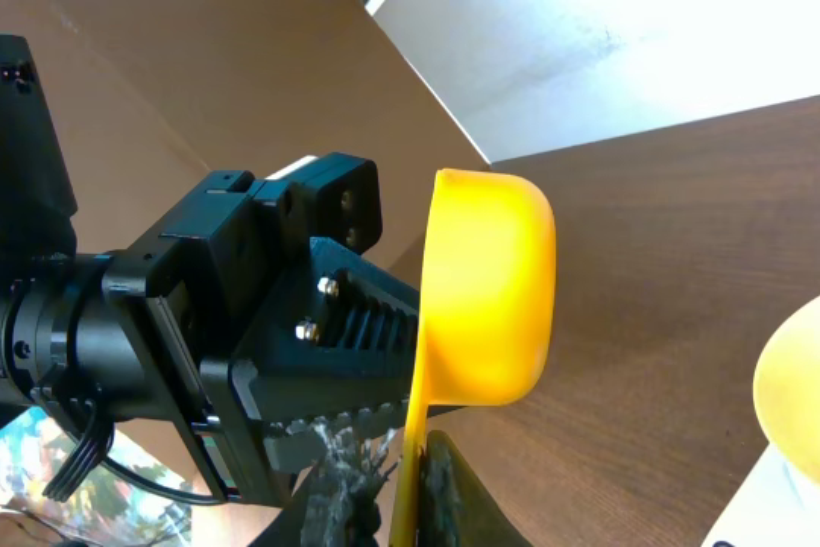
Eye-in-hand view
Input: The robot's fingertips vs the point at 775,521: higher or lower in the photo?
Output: In the photo, the robot's fingertips appear higher than the point at 775,521.
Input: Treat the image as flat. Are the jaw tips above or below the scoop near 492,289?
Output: The jaw tips appear below the scoop near 492,289 in the image.
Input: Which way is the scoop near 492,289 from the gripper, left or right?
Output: I'm going with right.
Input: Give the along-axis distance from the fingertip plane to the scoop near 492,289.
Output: Still 2.1 cm.
